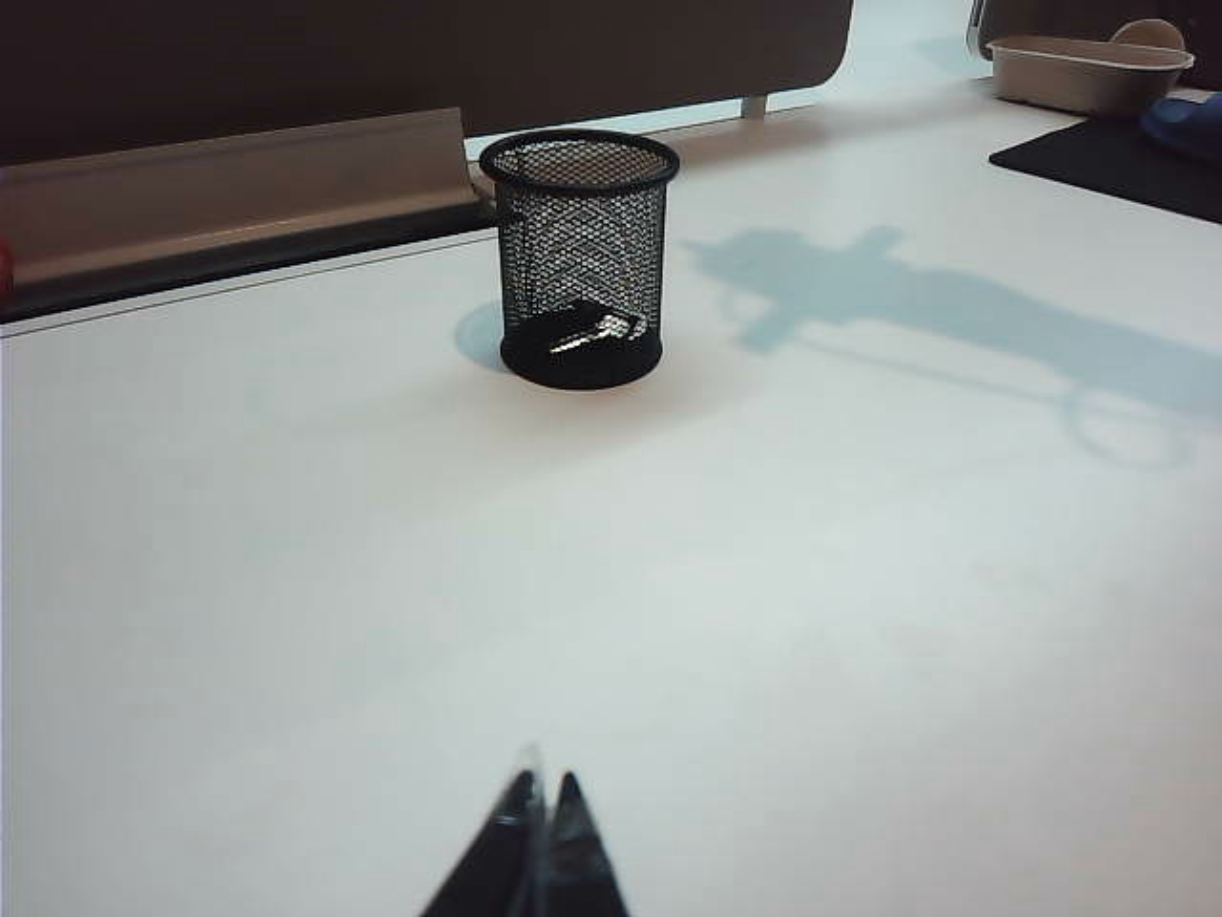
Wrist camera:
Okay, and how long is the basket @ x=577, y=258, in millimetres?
125
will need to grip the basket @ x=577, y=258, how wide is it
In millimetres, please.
78
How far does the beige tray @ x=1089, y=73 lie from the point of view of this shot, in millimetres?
832
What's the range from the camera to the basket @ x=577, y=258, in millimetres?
387
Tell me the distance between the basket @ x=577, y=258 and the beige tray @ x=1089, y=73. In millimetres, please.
701
